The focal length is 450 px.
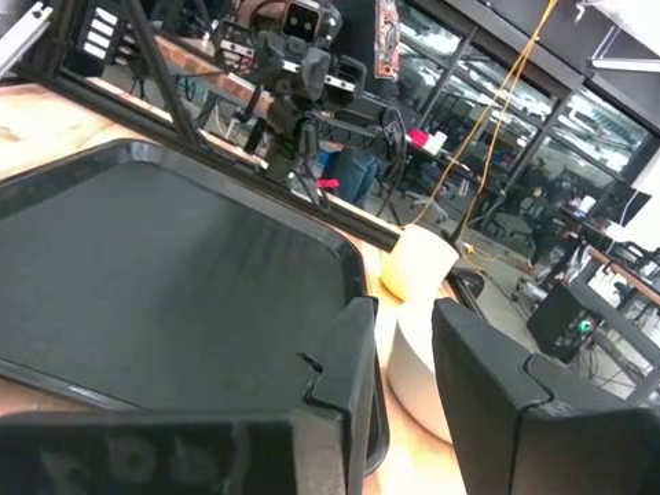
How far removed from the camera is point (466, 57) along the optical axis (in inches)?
159.95

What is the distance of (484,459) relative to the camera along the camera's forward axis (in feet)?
0.235

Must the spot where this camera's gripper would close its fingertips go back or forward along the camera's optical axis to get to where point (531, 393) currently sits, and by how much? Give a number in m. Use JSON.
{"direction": "back", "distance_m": 0.047}

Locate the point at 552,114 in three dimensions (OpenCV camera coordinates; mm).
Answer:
(2163, -1294, 4182)

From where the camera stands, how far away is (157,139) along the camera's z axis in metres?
0.711

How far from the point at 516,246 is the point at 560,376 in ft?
15.865

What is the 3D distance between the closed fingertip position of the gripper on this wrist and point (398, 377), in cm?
33.0

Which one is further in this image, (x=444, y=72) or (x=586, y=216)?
(x=444, y=72)

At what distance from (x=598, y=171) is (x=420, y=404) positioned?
4781 mm

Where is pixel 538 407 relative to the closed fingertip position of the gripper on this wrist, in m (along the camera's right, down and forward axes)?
(0.007, 0.002, -0.051)

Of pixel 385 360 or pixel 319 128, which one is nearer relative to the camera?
pixel 385 360

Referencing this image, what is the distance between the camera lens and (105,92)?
2.374 feet

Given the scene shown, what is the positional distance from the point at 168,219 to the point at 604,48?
4.783 m

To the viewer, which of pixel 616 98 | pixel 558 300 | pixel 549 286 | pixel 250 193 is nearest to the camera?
pixel 250 193

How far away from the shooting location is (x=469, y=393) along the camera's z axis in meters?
0.078

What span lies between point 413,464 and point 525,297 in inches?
151.69

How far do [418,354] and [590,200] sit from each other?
12.991 feet

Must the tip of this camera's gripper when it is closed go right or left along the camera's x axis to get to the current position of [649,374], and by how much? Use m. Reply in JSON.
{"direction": "right", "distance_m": 1.972}

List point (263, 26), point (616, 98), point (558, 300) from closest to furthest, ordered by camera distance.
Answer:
point (263, 26)
point (558, 300)
point (616, 98)

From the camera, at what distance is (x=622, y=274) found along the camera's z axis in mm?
2974

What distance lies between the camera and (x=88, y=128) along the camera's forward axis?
63.8cm

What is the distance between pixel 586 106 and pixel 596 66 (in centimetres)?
36.6

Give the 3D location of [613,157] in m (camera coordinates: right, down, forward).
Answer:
(2.850, -0.906, 4.249)

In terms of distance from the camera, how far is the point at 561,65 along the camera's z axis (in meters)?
4.040

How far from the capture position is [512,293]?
12.864 feet

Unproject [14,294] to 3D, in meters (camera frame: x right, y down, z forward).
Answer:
(-0.211, 0.032, 0.318)

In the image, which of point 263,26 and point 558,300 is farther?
point 558,300
